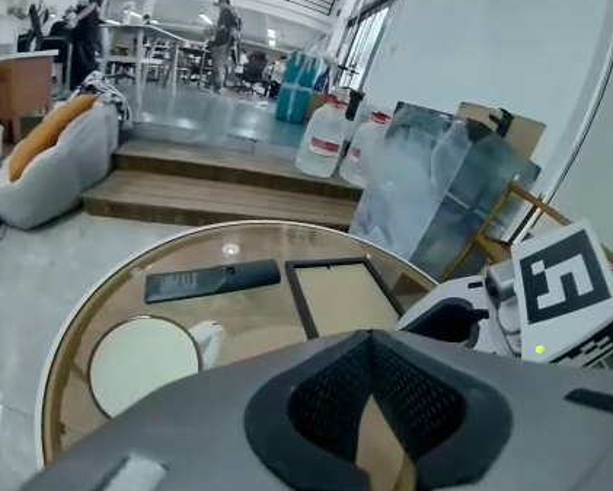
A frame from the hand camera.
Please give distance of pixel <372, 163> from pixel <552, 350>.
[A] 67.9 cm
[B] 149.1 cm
[B]
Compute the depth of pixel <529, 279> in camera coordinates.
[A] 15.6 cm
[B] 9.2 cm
[B]
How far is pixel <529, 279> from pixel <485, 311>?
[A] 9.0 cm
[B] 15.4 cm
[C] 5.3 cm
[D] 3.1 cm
[C]
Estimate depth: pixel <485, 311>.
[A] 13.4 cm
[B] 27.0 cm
[A]
